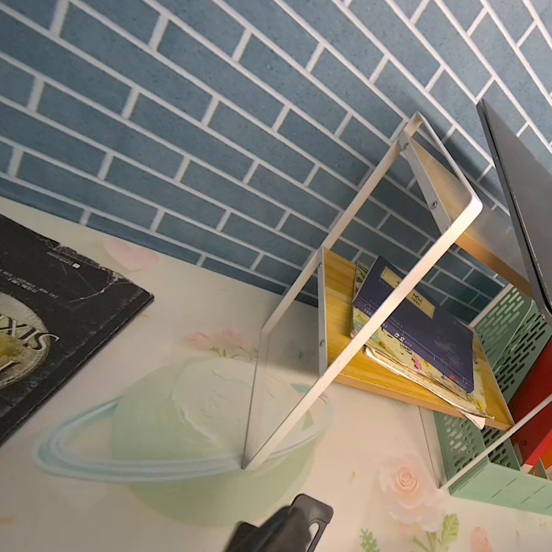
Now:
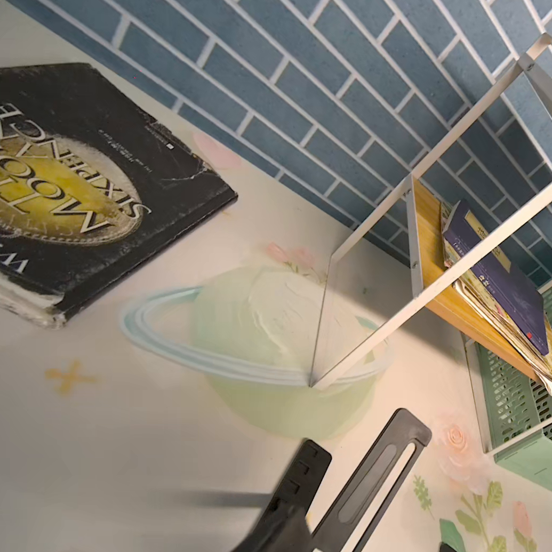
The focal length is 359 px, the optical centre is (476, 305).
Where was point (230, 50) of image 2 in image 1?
[129, 160]
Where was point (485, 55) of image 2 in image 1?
[379, 124]
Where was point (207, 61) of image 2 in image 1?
[108, 172]
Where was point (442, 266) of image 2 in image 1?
[349, 336]
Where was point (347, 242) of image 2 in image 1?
[276, 312]
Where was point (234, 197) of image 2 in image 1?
[149, 299]
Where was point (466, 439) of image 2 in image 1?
[418, 478]
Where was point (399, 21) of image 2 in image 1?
[290, 110]
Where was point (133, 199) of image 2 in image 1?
[39, 330]
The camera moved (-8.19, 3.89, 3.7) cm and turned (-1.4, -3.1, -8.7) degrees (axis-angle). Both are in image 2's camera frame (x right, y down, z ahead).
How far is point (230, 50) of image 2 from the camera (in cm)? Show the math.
In image 1: (129, 160)
Lens distortion: small, but non-square pixels can throw off triangulation
Depth ≈ 41.2 cm
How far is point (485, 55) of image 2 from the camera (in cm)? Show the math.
In image 1: (379, 124)
Lens distortion: small, but non-square pixels can throw off triangulation
Depth ≈ 46.8 cm
